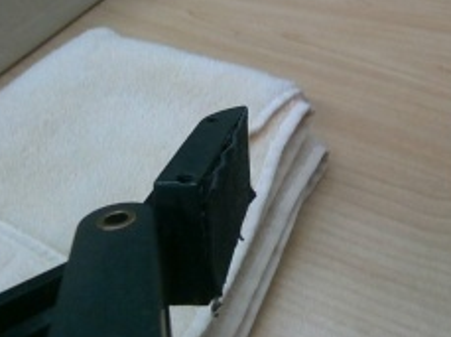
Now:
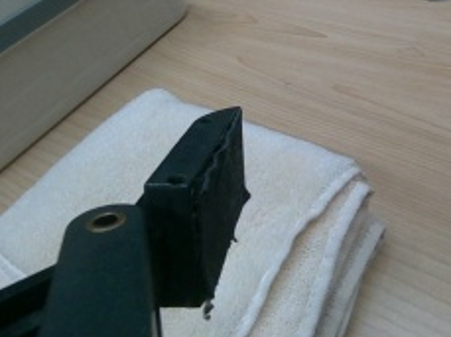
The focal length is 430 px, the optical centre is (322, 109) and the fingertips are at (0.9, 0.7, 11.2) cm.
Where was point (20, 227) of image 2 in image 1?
out of view
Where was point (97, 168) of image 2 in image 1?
[35, 97]
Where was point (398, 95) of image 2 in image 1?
[345, 40]
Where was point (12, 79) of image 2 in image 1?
out of view
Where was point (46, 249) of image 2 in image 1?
out of view
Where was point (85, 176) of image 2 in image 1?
[22, 104]
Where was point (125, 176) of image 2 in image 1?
[64, 103]
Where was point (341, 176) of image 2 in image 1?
[282, 95]
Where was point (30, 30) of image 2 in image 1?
out of view
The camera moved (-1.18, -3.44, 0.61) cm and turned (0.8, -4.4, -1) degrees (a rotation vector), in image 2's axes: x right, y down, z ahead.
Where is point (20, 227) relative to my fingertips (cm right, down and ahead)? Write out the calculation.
In image 1: out of view, so can't triangulate
Depth by eye ~ 19.6 cm
Right of the camera = (x - centre x) * depth / focal length = (20 - 322) * 19.6 / 430 = -13.8 cm
Down from the camera = (y - centre y) * depth / focal length = (227 - 109) * 19.6 / 430 = 5.4 cm
From the fingertips = (right, down, depth) - fingertips = (-13.8, 5.4, 19.6) - (0.9, 0.7, 11.2) = (-14.7, 4.7, 8.4) cm
Between the fingers? no
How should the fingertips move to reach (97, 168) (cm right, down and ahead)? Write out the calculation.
In image 1: (35, 97)
Lens distortion: small
Without the rotation = (35, 97) rotated by (-0.8, 4.4, 1) degrees = (81, 99)
Shift in y = 99 - 168 = -69 px
Pixels from centre = 99 - 109 = -10 px
Depth = (focal length * move down - pixels from centre * move ahead) / shift = (430 * (-3.44) - (-10) * 0.61) / (-69) = (-1479.2 - (-6.1)) / (-69) = -1473.1 / (-69) = 21.3 cm
Right of the camera = (x - centre x) * depth / focal length = (97 - 322) * 21.3 / 430 = -11.1 cm
Down from the camera = (y - centre y) * depth / focal length = (168 - 109) * 21.3 / 430 = 2.9 cm
From the fingertips = (right, down, depth) - fingertips = (-11.1, 2.9, 21.3) - (0.9, 0.7, 11.2) = (-12.0, 2.2, 10.1) cm
Between the fingers? no
